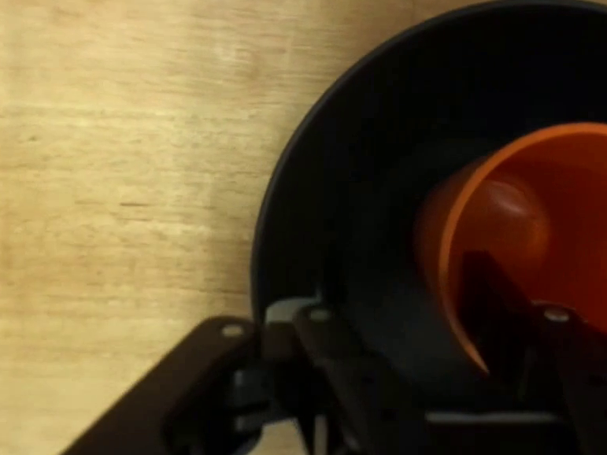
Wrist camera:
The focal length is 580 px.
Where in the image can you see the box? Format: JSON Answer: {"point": null}
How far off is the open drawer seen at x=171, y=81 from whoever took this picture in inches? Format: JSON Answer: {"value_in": null}
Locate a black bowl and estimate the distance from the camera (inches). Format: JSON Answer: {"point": [337, 170], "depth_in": 8.3}
